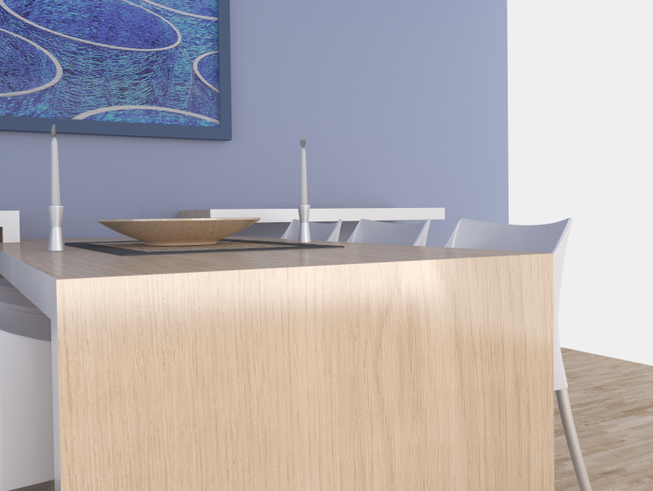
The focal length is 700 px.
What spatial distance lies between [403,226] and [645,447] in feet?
3.67

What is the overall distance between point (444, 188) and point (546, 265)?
2824 mm

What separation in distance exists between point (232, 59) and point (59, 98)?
2.93 feet

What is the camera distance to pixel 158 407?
1.10m

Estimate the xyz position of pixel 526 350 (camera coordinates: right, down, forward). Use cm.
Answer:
(42, 22, 147)

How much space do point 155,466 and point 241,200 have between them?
8.58 ft

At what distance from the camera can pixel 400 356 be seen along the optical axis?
1320 millimetres

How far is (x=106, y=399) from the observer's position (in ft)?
3.50

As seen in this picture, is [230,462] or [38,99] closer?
[230,462]

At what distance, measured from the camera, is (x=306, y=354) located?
48.2 inches

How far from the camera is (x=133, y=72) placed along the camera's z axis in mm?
3300

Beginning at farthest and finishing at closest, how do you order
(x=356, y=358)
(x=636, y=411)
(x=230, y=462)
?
(x=636, y=411)
(x=356, y=358)
(x=230, y=462)

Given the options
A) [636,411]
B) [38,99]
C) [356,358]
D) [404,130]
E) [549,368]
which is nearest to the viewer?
[356,358]

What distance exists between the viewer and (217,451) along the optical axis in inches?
45.4

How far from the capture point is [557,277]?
68.5 inches

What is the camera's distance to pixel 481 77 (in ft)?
14.4

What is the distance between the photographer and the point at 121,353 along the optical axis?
107 cm

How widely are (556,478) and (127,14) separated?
8.79 feet

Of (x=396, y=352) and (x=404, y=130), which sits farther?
(x=404, y=130)

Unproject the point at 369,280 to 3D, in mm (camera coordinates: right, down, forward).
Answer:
(78, 63, 1281)

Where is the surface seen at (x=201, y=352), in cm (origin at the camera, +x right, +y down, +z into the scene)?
(-20, 17, 113)

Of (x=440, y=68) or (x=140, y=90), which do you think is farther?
(x=440, y=68)

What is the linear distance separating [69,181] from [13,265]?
1690mm
